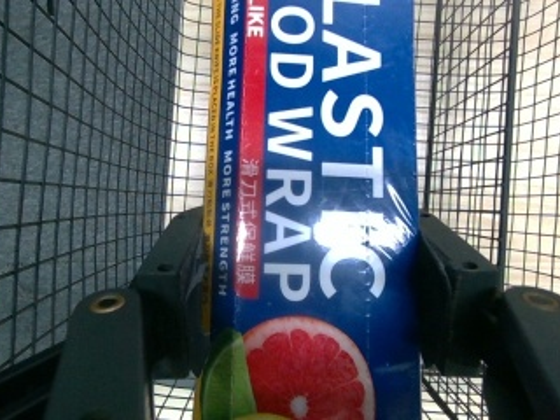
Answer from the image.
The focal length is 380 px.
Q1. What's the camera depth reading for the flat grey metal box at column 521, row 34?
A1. This photo doesn't show any flat grey metal box.

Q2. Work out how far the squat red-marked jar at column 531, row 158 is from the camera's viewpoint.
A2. This photo doesn't show any squat red-marked jar.

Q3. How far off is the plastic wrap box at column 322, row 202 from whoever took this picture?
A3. 8.3cm

